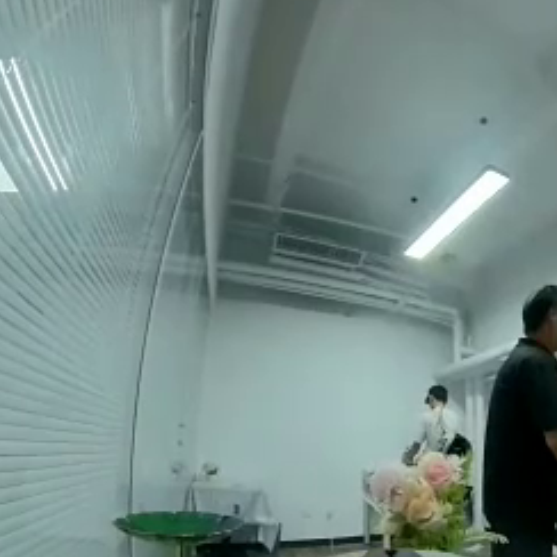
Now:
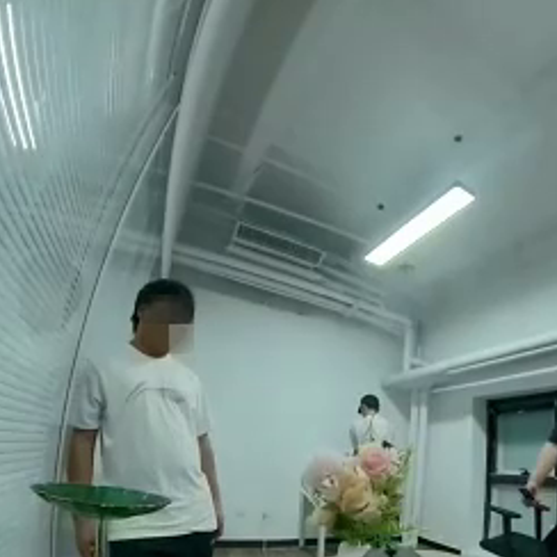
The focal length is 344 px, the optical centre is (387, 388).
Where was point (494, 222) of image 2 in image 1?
[531, 202]
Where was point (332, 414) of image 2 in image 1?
[390, 409]
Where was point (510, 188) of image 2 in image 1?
[543, 165]
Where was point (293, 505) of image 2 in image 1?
[356, 505]
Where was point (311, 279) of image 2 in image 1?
[355, 280]
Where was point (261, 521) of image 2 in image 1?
[326, 521]
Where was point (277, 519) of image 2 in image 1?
[341, 517]
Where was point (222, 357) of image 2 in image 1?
[278, 365]
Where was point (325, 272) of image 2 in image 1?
[367, 272]
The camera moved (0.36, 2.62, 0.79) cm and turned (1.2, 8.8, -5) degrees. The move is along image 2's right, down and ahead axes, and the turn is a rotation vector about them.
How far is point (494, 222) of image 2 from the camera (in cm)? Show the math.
Match in image 1: (531, 202)
Lens distortion: too large to triangulate
Depth ≈ 310.9 cm
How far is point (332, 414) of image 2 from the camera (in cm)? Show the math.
Match in image 1: (390, 409)
Lens distortion: small
Corrected for the turn = (390, 409) rotated by (-1.2, -8.8, 5) degrees = (335, 414)
Disparity in x = 335 − 332 = 3 px, too small to triangulate
Depth ≈ 399.3 cm
